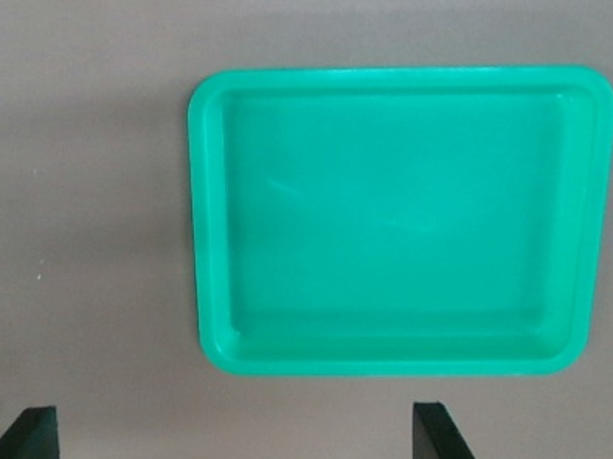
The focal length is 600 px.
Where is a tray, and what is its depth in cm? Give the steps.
Location: (398, 220)
Edge pixels: (194, 220), (601, 220)
Apparent span = 601 - 194 = 407 px
True span: about 32.9 cm
Distance from the camera = focal length * true span / apparent span = 600 * 32.9 / 407 = 48.5 cm
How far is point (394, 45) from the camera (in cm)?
47.7
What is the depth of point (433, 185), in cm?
50.5
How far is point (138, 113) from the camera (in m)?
0.498
